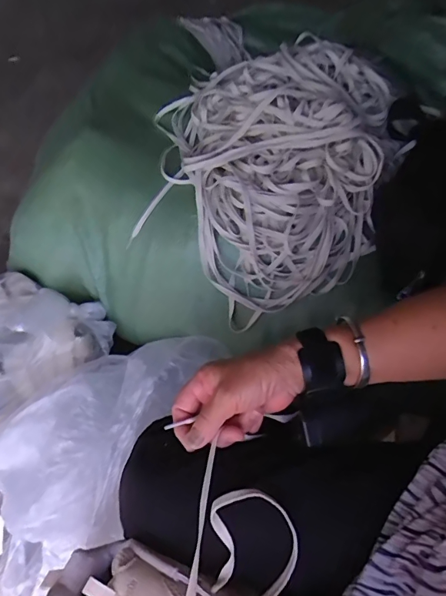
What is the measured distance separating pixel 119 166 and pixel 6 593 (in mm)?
603

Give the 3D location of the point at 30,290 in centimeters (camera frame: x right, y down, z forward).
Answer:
(-31.8, -1.2, 70.9)

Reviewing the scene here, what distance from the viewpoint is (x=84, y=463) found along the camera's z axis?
1.464 feet

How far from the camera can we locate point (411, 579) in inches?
12.17

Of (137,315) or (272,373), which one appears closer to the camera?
(272,373)

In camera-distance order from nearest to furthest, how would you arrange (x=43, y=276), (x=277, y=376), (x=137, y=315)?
(x=277, y=376)
(x=137, y=315)
(x=43, y=276)

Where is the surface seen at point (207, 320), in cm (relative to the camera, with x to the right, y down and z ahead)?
(-2.3, 3.3, 62.4)

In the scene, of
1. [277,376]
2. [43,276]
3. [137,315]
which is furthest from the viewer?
[43,276]

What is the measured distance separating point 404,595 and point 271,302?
351mm

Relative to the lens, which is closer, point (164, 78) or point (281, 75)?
point (281, 75)

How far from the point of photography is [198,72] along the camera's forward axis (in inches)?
31.76

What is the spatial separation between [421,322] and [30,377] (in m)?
0.545

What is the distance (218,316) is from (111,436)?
0.240 metres

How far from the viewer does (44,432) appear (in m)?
0.468

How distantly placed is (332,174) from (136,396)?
36.4 cm

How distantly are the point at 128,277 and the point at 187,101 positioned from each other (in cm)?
30.9

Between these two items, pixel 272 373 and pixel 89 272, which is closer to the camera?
pixel 272 373

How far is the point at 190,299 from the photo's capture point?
61.6 centimetres

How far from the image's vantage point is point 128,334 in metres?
0.710

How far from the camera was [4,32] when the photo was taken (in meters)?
1.451

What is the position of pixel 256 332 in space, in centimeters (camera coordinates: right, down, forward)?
(4.7, 4.8, 60.4)

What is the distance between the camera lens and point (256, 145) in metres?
0.551

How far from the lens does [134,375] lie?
1.482 ft
